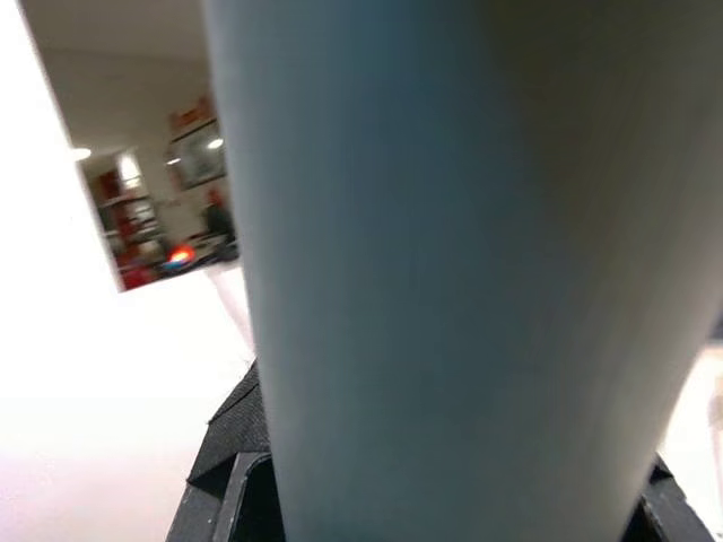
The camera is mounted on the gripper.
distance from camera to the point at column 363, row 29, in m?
0.046 m
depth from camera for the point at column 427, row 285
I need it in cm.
4.9 cm
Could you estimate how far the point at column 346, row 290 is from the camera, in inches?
2.0 in
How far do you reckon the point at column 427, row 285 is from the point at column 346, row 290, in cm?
0.9 cm
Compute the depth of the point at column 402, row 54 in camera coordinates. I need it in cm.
4.6 cm
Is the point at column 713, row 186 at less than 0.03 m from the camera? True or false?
false
